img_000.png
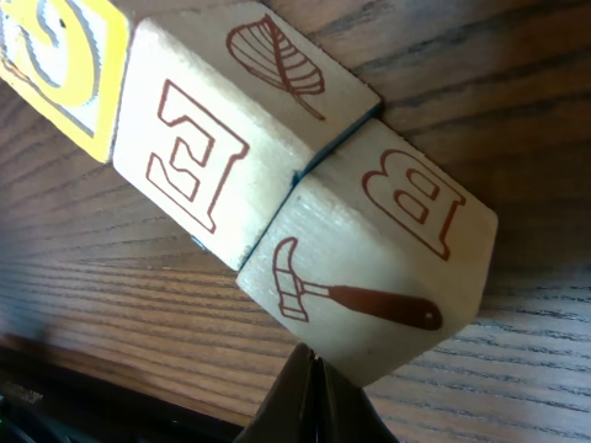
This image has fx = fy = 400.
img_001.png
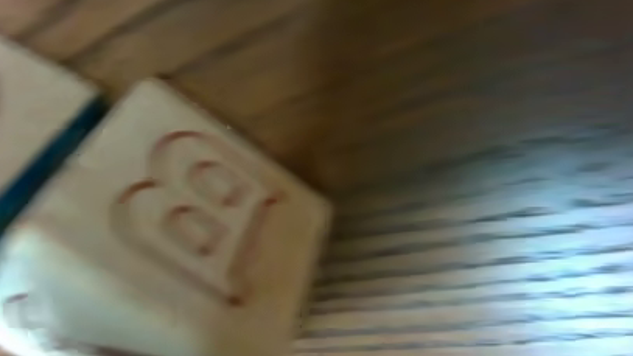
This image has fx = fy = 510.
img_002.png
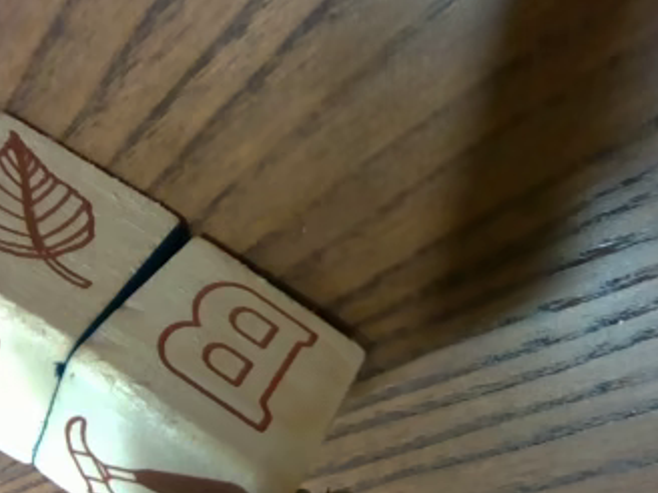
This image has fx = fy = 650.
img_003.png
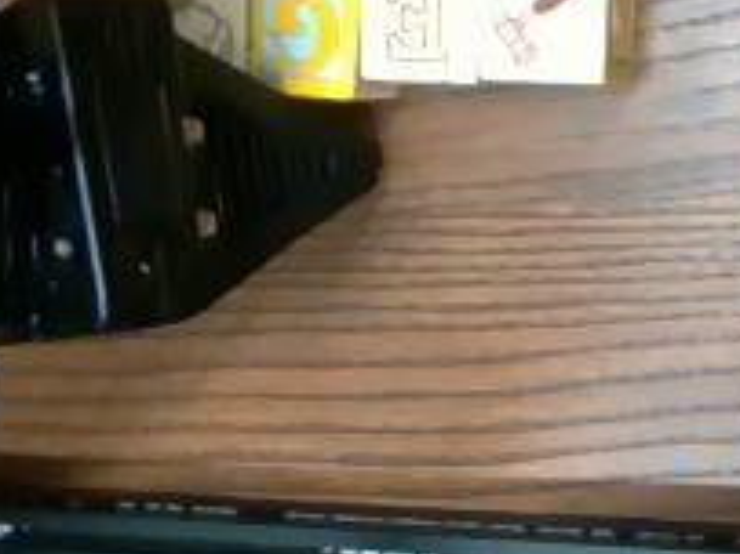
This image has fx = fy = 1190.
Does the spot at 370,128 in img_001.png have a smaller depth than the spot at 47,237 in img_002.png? yes
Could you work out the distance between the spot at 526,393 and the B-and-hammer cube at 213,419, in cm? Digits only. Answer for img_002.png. 4.7
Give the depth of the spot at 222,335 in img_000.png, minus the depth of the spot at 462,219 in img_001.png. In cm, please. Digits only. 7.6
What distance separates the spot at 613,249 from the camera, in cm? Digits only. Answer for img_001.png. 6.8
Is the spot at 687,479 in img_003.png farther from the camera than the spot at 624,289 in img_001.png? yes
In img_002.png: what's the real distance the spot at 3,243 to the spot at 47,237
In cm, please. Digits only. 0.6
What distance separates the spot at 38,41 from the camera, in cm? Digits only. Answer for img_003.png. 23.8
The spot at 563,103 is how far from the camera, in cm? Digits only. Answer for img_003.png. 30.6
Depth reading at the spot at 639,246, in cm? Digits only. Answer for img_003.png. 30.3
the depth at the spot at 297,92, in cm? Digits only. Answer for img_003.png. 30.5
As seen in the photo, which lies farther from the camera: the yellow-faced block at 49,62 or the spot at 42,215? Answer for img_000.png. spot at 42,215
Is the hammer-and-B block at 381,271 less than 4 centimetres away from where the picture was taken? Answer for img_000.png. no
